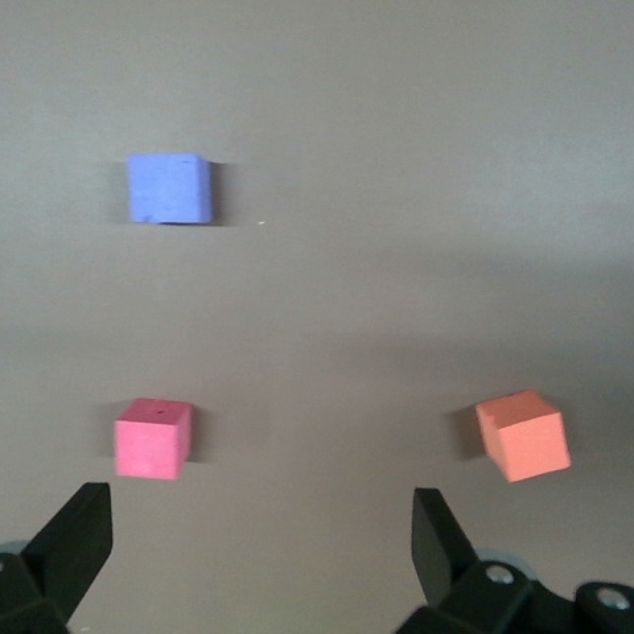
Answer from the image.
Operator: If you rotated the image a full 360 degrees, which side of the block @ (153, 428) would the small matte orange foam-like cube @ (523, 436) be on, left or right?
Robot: Right.
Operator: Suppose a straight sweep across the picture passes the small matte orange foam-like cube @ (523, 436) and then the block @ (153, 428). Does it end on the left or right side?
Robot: Left.
